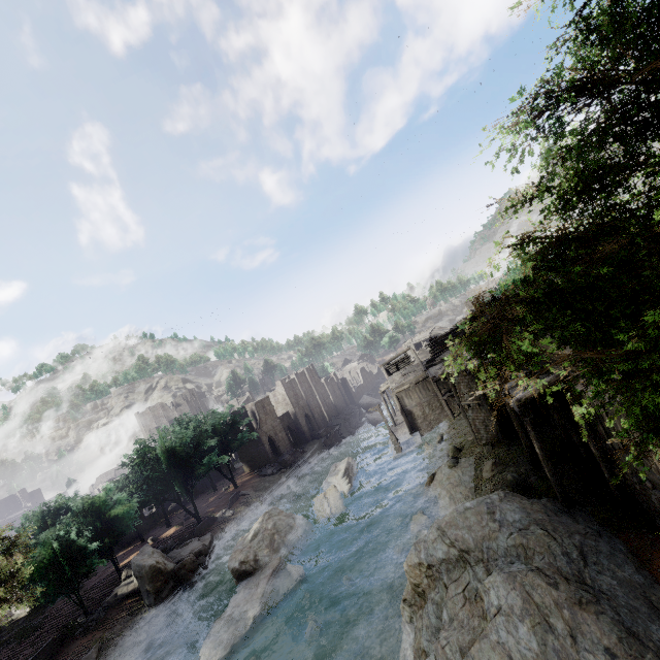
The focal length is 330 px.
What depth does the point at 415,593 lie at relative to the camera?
46.1 ft

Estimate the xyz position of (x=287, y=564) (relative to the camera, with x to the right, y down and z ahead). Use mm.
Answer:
(-3029, 16607, 23359)

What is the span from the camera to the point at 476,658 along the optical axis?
9008 millimetres

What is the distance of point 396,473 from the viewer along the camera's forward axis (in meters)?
32.6

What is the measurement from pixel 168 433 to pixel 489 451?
33448 millimetres

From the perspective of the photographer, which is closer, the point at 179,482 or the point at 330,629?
the point at 330,629

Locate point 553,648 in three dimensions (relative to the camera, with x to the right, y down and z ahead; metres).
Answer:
(5.66, 8.06, 8.36)

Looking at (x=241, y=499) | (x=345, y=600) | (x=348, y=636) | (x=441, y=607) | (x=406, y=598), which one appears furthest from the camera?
(x=241, y=499)

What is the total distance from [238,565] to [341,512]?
10457 mm

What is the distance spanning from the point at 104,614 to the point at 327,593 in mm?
19473

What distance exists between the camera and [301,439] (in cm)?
6212

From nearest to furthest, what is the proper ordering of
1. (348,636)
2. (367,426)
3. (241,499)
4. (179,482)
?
(348,636) → (179,482) → (241,499) → (367,426)

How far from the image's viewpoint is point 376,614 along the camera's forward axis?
16.9 meters

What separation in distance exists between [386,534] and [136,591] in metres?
22.1

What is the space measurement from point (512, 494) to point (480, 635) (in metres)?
6.60

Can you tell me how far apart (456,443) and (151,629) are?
89.6ft

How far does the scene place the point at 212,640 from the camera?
18.9 meters

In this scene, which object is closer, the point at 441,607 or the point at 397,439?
the point at 441,607

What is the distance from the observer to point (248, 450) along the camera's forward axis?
53.7 m

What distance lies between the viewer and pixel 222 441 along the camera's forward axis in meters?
47.3

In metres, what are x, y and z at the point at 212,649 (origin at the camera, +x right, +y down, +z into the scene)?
(-6.54, 17.83, 18.44)

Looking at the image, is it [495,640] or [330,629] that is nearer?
[495,640]

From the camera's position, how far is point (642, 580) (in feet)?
32.4
